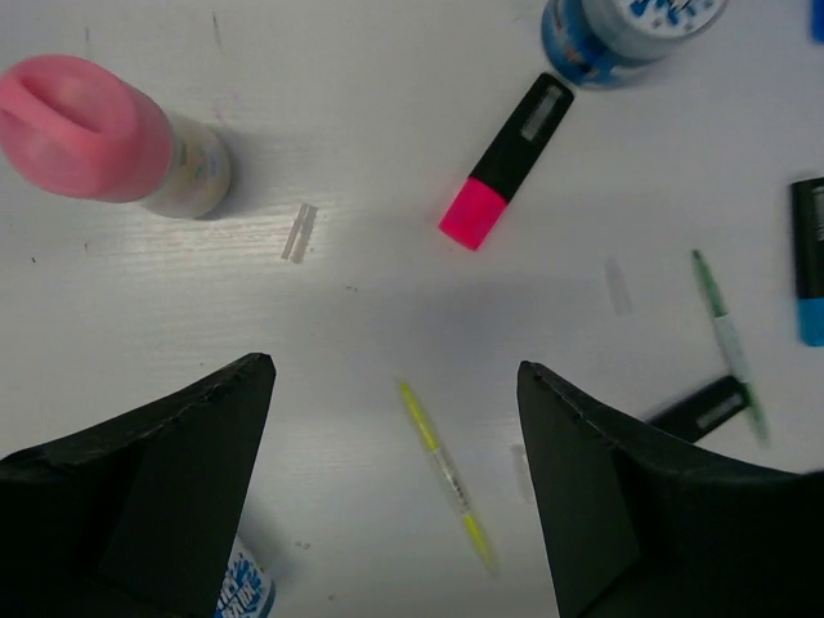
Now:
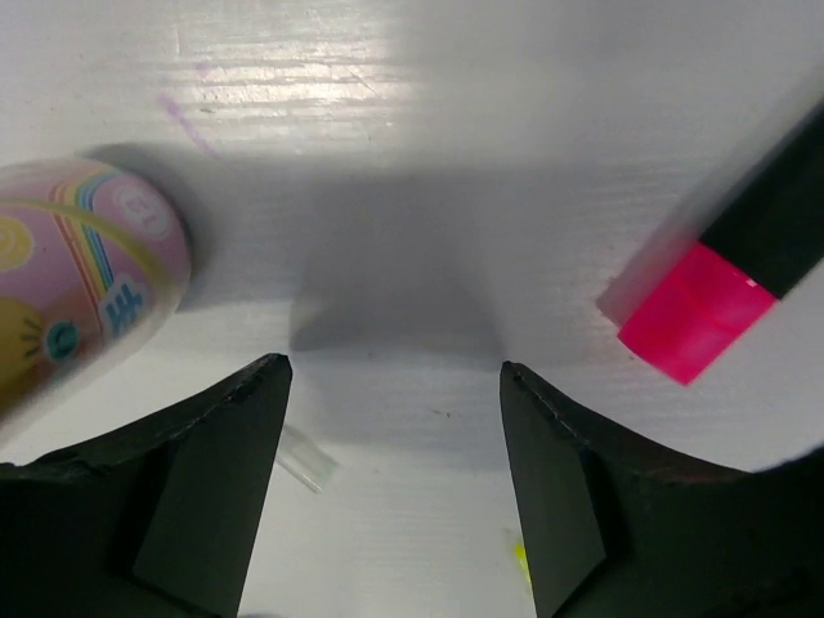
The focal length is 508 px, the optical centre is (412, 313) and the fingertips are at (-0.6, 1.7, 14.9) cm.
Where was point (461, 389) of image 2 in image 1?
[362, 270]
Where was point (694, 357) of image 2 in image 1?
[476, 234]
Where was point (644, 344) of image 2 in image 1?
[450, 227]
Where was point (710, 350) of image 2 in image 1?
[482, 229]
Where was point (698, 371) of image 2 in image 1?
[480, 242]
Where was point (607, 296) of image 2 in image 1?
[430, 213]
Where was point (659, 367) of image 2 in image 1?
[459, 238]
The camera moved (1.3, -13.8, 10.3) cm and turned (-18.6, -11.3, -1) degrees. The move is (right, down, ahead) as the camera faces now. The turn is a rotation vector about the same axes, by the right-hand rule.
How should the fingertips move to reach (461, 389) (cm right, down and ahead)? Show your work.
Match in image 1: (362, 270)
Lens distortion: small
With the camera's turn undone = (362, 270) rotated by (18.6, 11.3, 1) degrees = (466, 92)
Shift in y = 92 − 389 = -297 px
Pixels from centre = 92 − 313 = -221 px
Depth = (focal length × move down − pixels from centre × move ahead) ÷ shift = (508 × (-13.8) − (-221) × 10.3) ÷ (-297) = (-7010.4 − (-2276.3)) ÷ (-297) = -4734.1 ÷ (-297) = 15.9 cm
Right of the camera = (x − centre x) × depth ÷ focal length = (461 − 412) × 15.9 ÷ 508 = 1.5 cm
Down from the camera = (y − centre y) × depth ÷ focal length = (389 − 313) × 15.9 ÷ 508 = 2.4 cm
From the fingertips = (right, down, depth) − fingertips = (1.5, 2.4, 15.9) − (-0.6, 1.7, 14.9) = (2.1, 0.7, 1.0) cm
Would the fingertips close on that exact spot? maybe
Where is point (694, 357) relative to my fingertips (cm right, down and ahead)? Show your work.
Match in image 1: (476, 234)
Lens distortion: small
With the camera's turn undone = (476, 234) rotated by (18.6, 11.3, 1) degrees = (600, 42)
Shift in y = 42 − 357 = -315 px
Pixels from centre = 42 − 313 = -271 px
Depth = (focal length × move down − pixels from centre × move ahead) ÷ shift = (508 × (-13.8) − (-271) × 10.3) ÷ (-315) = (-7010.4 − (-2791.3)) ÷ (-315) = -4219.1 ÷ (-315) = 13.4 cm
Right of the camera = (x − centre x) × depth ÷ focal length = (694 − 412) × 13.4 ÷ 508 = 7.4 cm
Down from the camera = (y − centre y) × depth ÷ focal length = (357 − 313) × 13.4 ÷ 508 = 1.2 cm
From the fingertips = (right, down, depth) − fingertips = (7.4, 1.2, 13.4) − (-0.6, 1.7, 14.9) = (8.0, -0.5, -1.5) cm
Would the fingertips close on that exact spot? no
